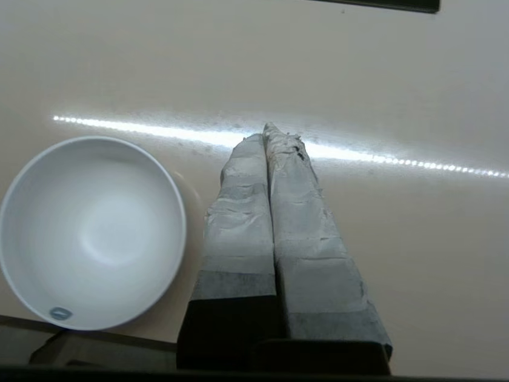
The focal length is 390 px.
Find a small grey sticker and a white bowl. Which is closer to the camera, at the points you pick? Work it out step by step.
Small grey sticker: pixel (60, 314), depth ≈ 23.4 cm
White bowl: pixel (90, 219), depth ≈ 28.5 cm
Depths: 23.4 < 28.5
Answer: small grey sticker
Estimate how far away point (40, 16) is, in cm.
31.9
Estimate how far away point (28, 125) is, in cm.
30.6
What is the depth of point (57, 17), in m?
0.319
